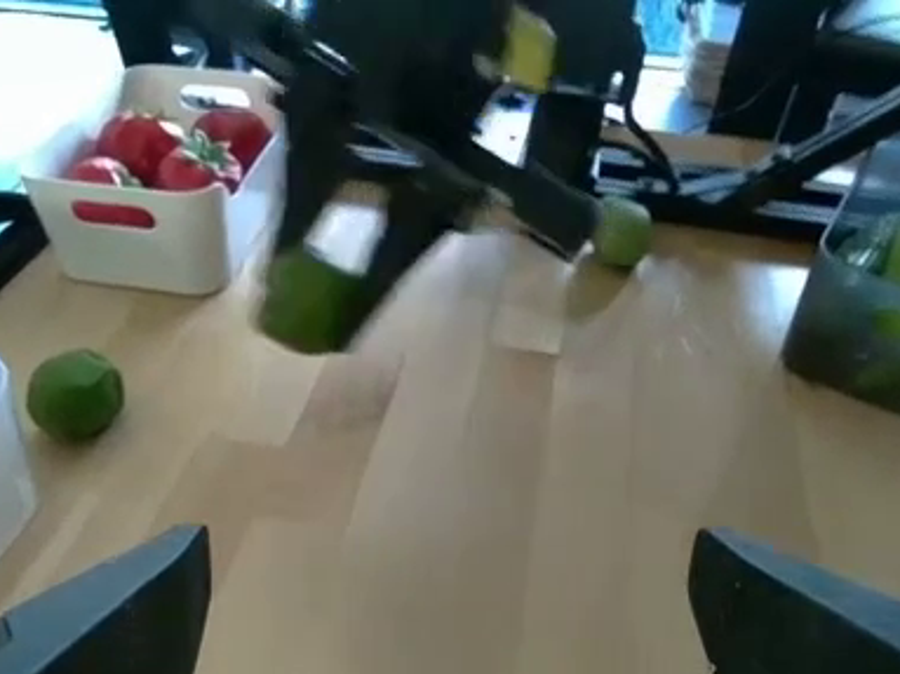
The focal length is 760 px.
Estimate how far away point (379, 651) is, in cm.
34.3
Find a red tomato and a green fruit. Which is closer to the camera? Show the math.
Red tomato: pixel (229, 125), depth ~ 58.3 cm
Green fruit: pixel (74, 402), depth ~ 41.6 cm
Comparison: 41.6 < 58.3
Closer to the camera: green fruit
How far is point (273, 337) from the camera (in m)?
0.351
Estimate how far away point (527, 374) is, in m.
0.476
